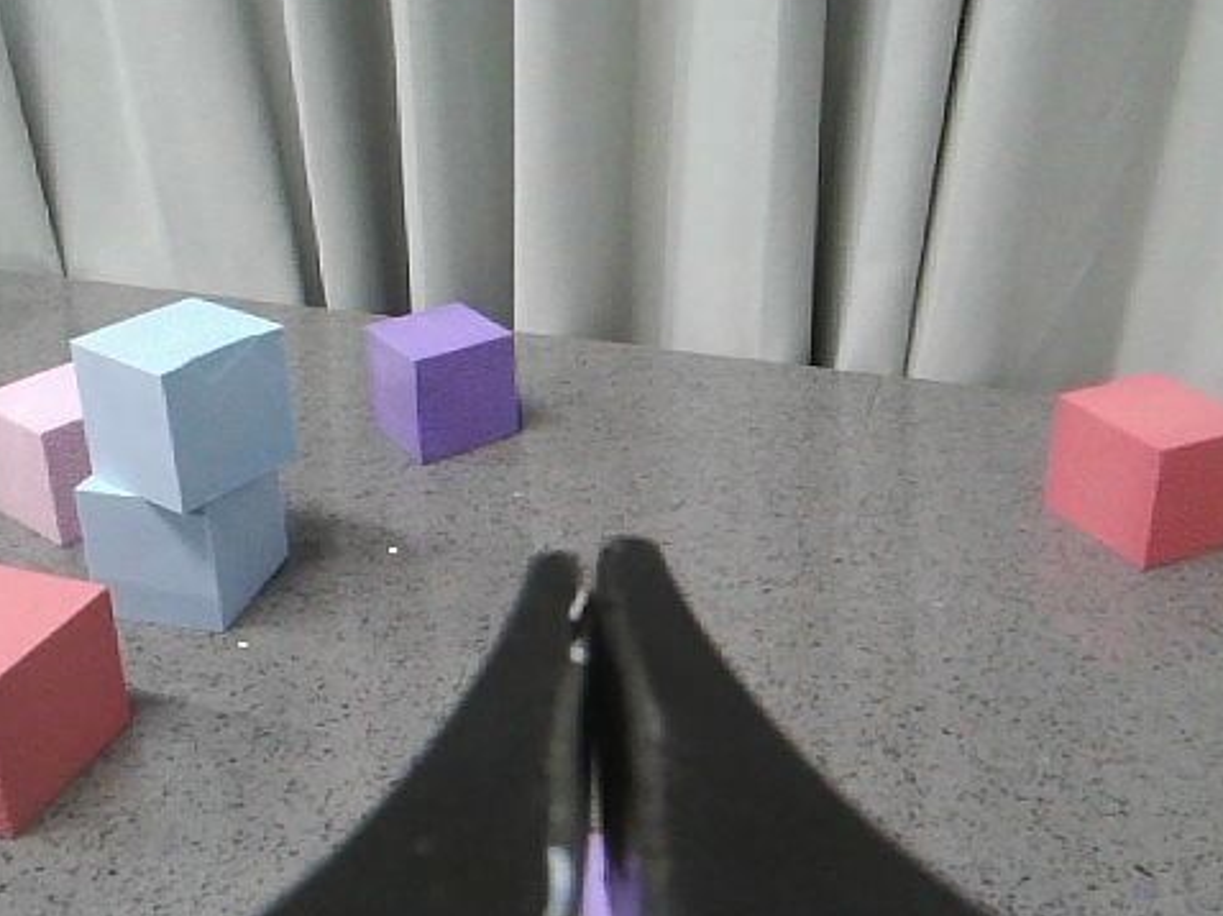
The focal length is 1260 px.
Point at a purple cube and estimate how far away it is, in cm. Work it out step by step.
Location: (441, 364)
Opposite edges: (428, 309), (463, 451)
Size in pixels = sqrt((463 - 428)^2 + (451 - 309)^2) = 146 px
True size: about 8.1 cm
Depth = focal length * true size / size in pixels = 1260 * 8.1 / 146 = 69.9 cm
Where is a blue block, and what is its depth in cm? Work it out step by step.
Location: (185, 385)
Opposite edges: (84, 423), (288, 387)
Size in pixels = sqrt((288 - 84)^2 + (423 - 387)^2) = 207 px
True size: about 8.1 cm
Depth = focal length * true size / size in pixels = 1260 * 8.1 / 207 = 49.3 cm
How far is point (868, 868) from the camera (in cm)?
6.6
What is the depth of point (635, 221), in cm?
81.8
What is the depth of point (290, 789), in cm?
44.3
